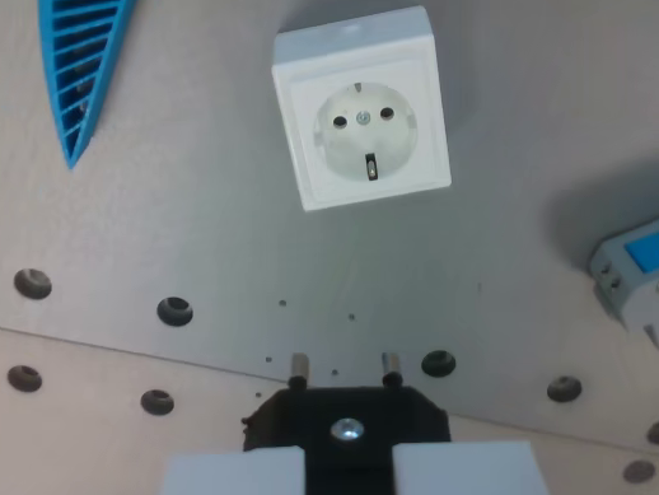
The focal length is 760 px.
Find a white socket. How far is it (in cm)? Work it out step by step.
Position in the image: (356, 79)
Endpoints: (347, 21), (378, 197)
Span in pixels = sqrt((378 - 347)^2 + (197 - 21)^2) = 179 px
Physical span: about 7.2 cm
Depth = focal length * physical span / span in pixels = 760 * 7.2 / 179 = 30.6 cm
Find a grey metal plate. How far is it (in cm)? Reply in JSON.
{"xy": [585, 56], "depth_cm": 32.8}
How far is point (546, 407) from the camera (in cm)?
41.7
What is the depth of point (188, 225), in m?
0.37
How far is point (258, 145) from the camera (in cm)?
34.9
